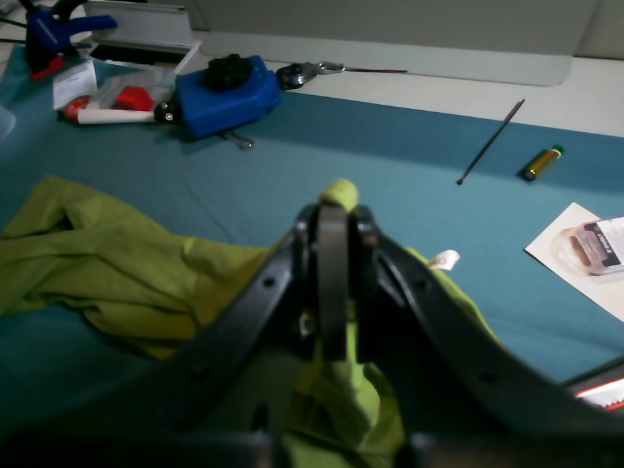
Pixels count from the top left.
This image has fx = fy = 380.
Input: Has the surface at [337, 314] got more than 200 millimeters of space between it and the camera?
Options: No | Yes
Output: No
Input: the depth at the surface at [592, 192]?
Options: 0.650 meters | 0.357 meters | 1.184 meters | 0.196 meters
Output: 0.357 meters
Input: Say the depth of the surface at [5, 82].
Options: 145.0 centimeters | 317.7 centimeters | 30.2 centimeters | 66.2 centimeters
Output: 66.2 centimeters
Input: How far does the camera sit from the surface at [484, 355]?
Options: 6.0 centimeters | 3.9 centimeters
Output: 6.0 centimeters
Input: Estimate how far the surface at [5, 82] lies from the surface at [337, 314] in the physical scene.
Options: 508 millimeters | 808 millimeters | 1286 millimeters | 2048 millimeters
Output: 808 millimeters
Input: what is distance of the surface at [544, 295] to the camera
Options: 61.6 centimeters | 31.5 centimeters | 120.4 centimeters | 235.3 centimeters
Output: 31.5 centimeters
